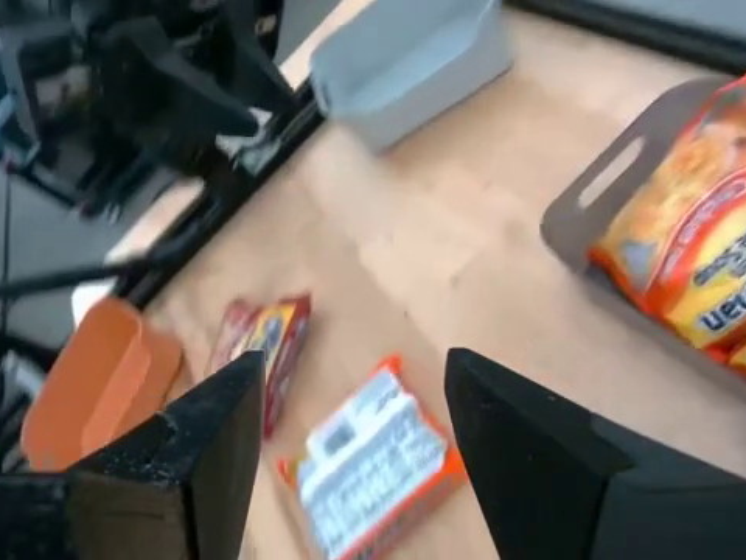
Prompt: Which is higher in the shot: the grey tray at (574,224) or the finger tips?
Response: the grey tray at (574,224)

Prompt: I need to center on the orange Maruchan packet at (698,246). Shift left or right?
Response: right

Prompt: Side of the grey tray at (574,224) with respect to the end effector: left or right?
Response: right

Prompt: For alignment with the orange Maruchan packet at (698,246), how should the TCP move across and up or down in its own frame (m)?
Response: right 0.223, then down 0.027

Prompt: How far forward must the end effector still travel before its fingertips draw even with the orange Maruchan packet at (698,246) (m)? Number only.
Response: 0.188

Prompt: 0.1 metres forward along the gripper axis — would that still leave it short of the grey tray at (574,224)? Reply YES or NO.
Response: YES

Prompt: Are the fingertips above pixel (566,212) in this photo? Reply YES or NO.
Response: NO

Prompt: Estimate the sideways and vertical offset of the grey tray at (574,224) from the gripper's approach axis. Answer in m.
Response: right 0.174, then down 0.026

